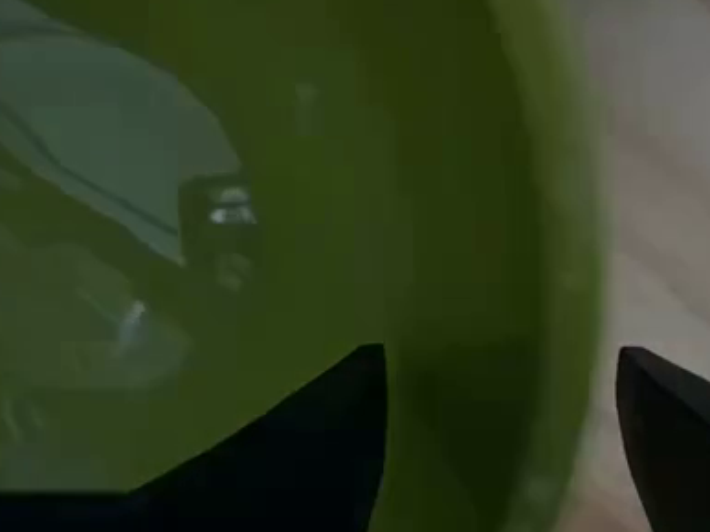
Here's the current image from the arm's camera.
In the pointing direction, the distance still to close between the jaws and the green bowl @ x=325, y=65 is 41 millimeters.
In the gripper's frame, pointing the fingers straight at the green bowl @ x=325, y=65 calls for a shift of 37 millimeters left and 51 millimeters up.
